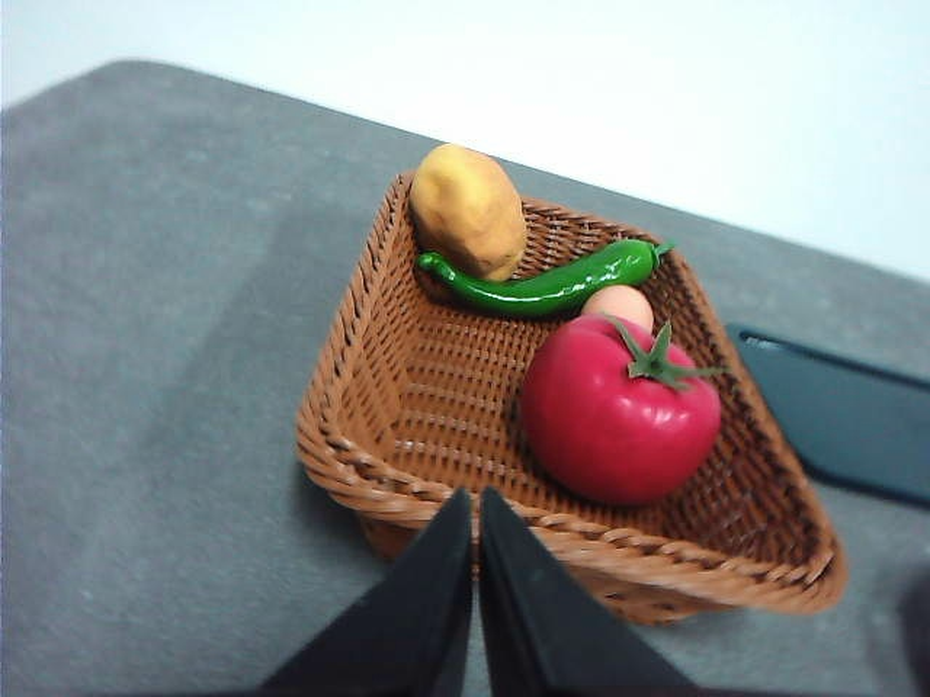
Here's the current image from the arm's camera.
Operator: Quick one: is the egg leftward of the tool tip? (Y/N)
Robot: N
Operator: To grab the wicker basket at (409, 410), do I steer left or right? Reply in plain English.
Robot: With respect to the fingers, the wicker basket is located on the left.
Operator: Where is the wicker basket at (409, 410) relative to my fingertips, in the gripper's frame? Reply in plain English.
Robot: Using the gripper's own axes, the move from the fingertips to the wicker basket at (409, 410) is 0.033 m to the left, 0.065 m down and 0.176 m forward.
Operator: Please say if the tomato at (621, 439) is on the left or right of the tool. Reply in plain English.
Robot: To grasp the tomato at (621, 439), the jaws have to slide right.
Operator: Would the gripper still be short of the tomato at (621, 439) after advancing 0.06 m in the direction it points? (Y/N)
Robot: Y
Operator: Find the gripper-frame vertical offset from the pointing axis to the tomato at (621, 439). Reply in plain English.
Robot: The up/down move of the end effector in its own frame that lines it up with the tomato at (621, 439) is 0.053 m down.
